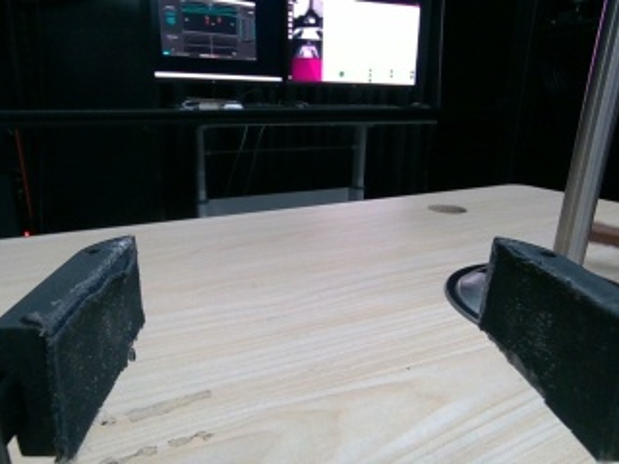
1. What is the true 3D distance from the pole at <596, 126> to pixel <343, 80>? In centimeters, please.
125.2 cm
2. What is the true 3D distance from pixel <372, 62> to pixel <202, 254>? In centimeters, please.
127.3 cm
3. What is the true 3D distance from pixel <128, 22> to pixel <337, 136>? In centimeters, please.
80.2 cm
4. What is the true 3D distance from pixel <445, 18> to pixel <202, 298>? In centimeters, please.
163.5 cm
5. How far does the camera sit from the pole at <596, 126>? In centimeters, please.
26.5 cm
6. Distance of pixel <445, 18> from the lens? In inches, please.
62.2 in
